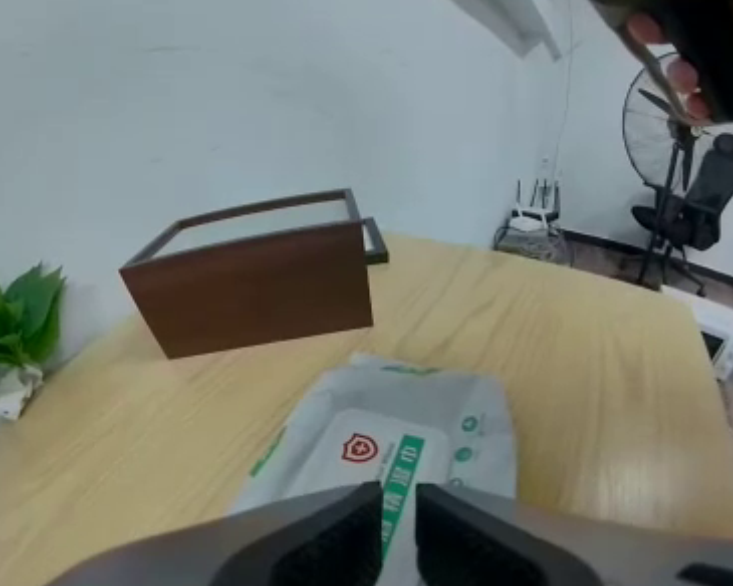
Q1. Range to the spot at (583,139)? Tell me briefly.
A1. The depth is 193.2 centimeters.

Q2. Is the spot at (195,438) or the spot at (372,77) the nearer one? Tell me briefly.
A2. The spot at (195,438) is closer to the camera.

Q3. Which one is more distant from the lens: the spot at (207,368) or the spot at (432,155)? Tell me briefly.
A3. The spot at (432,155) is farther.

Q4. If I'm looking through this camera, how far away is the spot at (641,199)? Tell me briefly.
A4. I'd estimate 182.8 centimeters.

